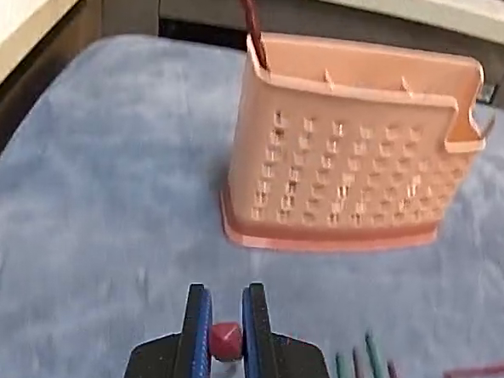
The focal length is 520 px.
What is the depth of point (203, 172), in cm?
45.3
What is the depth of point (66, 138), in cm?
46.2
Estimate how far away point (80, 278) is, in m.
0.351
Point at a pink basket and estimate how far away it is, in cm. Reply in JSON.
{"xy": [353, 142], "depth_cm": 33.6}
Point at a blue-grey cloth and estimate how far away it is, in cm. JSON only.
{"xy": [76, 253], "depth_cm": 36.7}
